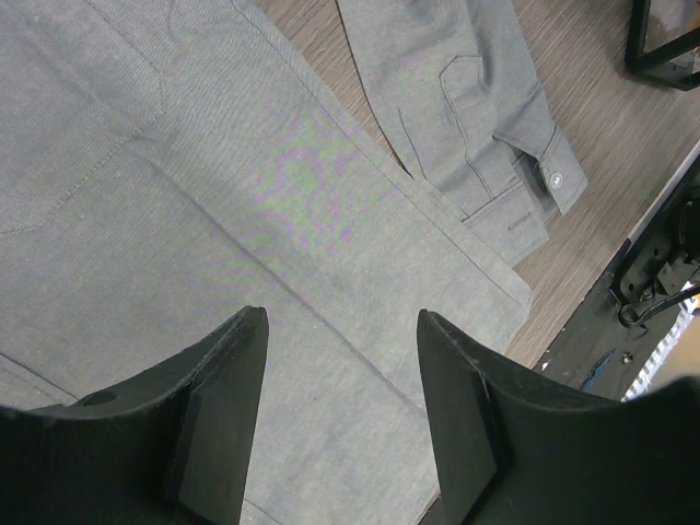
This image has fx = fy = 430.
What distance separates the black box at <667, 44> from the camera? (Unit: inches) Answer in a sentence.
Relative to the camera, the black box at <667, 44> sits at a depth of 12.1 inches.
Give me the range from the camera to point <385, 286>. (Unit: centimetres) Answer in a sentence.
The depth of point <385, 286> is 27.7 centimetres.
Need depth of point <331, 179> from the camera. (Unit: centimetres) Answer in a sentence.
The camera is separated from point <331, 179> by 25.4 centimetres.
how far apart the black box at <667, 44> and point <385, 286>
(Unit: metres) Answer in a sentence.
The Euclidean distance from the black box at <667, 44> to point <385, 286> measures 0.270 metres.
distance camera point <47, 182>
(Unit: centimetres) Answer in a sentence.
From where the picture was taken, point <47, 182> is about 19.9 centimetres away.
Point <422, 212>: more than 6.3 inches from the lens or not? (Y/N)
Y
